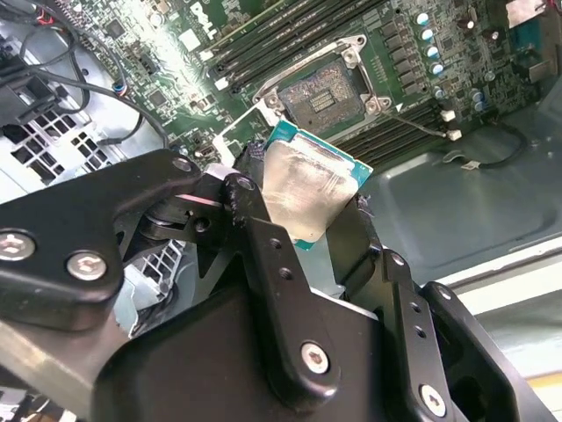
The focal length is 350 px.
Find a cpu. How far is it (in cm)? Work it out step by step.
Position in the image: (303, 188)
Edges: (264, 150), (340, 211)
Span in the image = √((340 − 264)² + (211 − 150)²) = 97 px
True span ≈ 4.2 cm
Distance from the camera = focal length × true span ÷ span in the image = 350 × 4.2 ÷ 97 = 15.2 cm
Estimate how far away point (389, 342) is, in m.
0.082
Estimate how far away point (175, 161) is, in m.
0.104
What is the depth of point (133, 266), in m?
0.311
